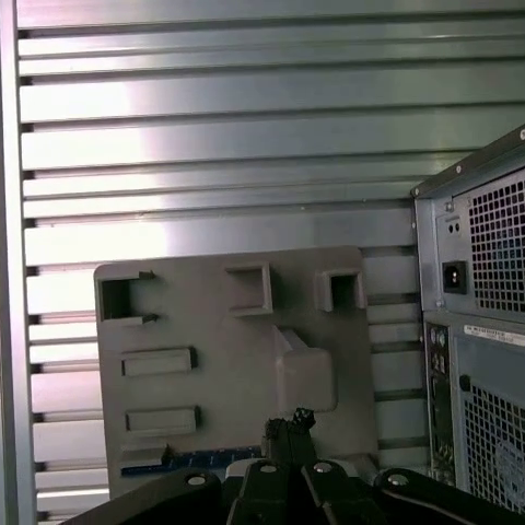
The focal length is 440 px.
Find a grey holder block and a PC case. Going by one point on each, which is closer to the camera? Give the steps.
Grey holder block: at (306, 385), depth ≈ 21.0 cm
PC case: at (515, 232), depth ≈ 24.5 cm
Compare the depths: 21.0 < 24.5
Answer: grey holder block
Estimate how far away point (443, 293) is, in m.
0.335
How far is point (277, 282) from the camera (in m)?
0.351
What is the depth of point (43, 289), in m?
0.354
